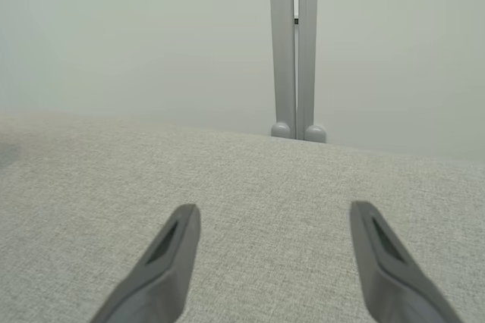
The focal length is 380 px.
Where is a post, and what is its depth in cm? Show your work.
Position in the image: (291, 27)
Edges: (271, 28), (316, 27)
Apparent size = sqrt((316 - 271)^2 + (28 - 27)^2) = 45 px
Physical size ≈ 7.6 cm
Depth = focal length * physical size / apparent size = 380 * 7.6 / 45 = 64.2 cm
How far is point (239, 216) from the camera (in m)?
0.263
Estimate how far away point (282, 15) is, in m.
0.623
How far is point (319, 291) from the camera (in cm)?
20.4
